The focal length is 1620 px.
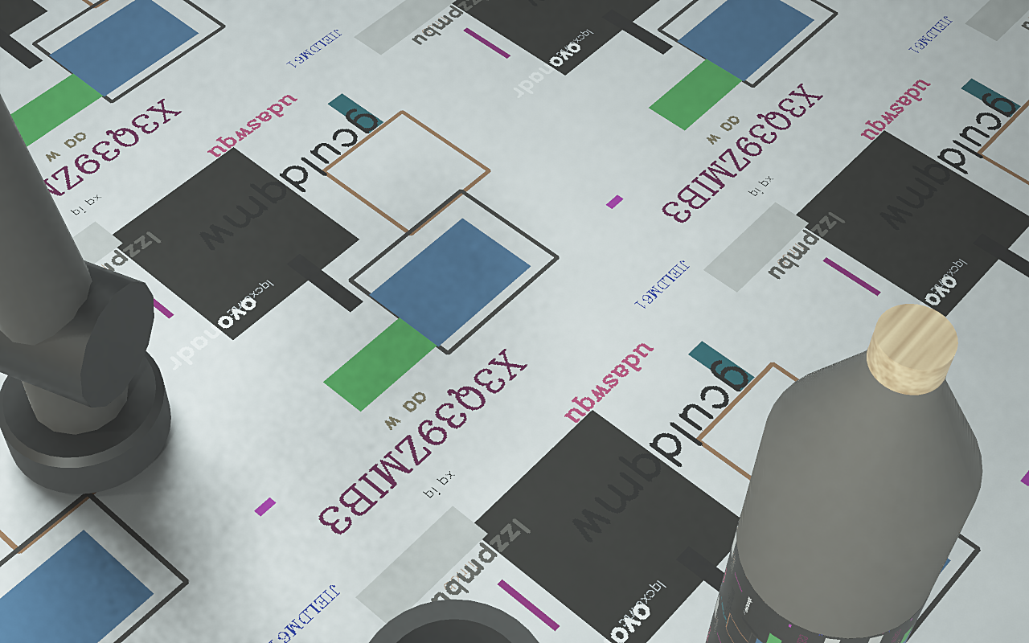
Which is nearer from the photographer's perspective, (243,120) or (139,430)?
(139,430)

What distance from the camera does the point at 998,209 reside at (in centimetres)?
104.3

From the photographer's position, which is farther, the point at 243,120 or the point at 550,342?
the point at 243,120

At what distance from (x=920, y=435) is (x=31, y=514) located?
0.51m

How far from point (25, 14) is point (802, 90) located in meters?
0.54

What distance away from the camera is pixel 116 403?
88.2cm

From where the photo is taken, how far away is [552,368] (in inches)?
37.68

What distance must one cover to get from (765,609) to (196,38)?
62.1 centimetres

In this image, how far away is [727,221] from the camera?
3.380 ft

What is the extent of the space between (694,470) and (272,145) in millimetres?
358

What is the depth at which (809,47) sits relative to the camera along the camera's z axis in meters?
1.13

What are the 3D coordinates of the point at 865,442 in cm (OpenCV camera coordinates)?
(13.2, 4.5, 60.9)

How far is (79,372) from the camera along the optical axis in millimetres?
804

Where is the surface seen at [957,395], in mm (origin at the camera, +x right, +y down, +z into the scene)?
(261, 44, 953)

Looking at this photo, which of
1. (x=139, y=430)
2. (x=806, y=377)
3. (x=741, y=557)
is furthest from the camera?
(x=139, y=430)

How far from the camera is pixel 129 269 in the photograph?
993 mm

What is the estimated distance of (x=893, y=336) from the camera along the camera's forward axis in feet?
1.93

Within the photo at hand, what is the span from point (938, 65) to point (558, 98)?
0.27 meters

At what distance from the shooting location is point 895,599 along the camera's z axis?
66.3 centimetres

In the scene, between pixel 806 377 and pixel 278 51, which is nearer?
pixel 806 377

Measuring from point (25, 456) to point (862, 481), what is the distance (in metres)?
0.47

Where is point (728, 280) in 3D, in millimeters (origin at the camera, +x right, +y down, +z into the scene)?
(133, -25, 1001)

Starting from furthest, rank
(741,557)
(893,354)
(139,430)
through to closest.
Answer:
1. (139,430)
2. (741,557)
3. (893,354)
